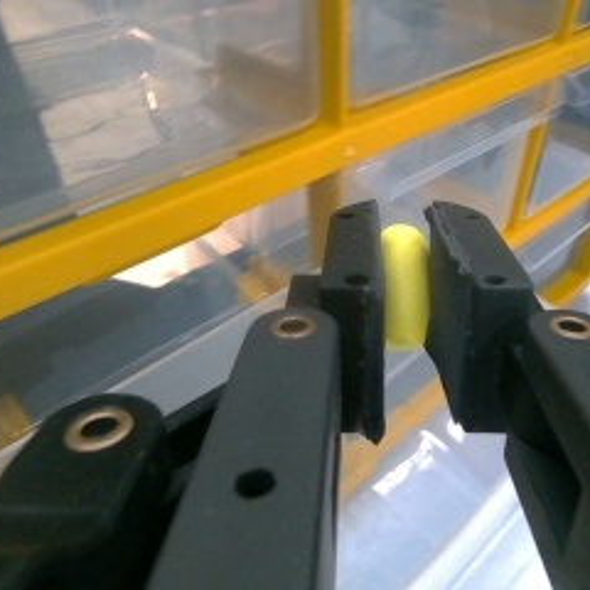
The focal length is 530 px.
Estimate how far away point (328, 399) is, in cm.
6.6
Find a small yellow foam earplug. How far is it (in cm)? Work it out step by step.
Pixel: (404, 244)
Edges: (403, 224), (409, 347)
Apparent size = sqrt((409 - 403)^2 + (347 - 224)^2) = 123 px
Physical size ≈ 2.6 cm
Depth = focal length * physical size / apparent size = 530 * 2.6 / 123 = 11.2 cm
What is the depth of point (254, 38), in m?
0.127
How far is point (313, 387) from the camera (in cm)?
6.7
